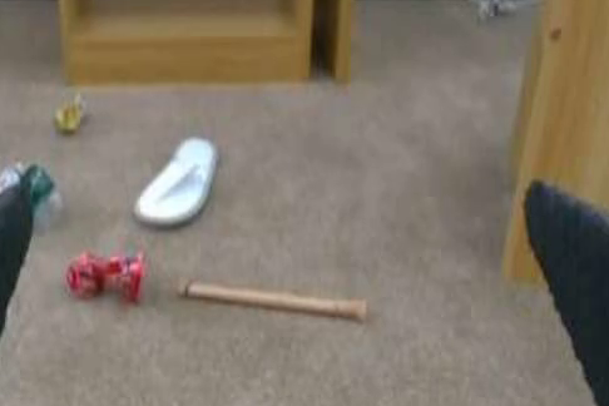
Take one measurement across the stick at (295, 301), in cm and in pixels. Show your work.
Actual size ≈ 26.2 cm
Edges: (181, 286), (366, 311)
Size in the image = √((366 - 181)² + (311 - 286)²) = 187 px
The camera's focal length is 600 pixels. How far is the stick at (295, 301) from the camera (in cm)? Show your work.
Distance from the camera = focal length · actual size / size in the image = 600 · 26.2 / 187 = 84.1 cm
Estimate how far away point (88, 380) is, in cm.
74.8
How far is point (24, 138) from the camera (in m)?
1.225
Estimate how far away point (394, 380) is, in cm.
75.7
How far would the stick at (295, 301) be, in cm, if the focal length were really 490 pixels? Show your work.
Distance from the camera = focal length · actual size / size in the image = 490 · 26.2 / 187 = 68.7 cm
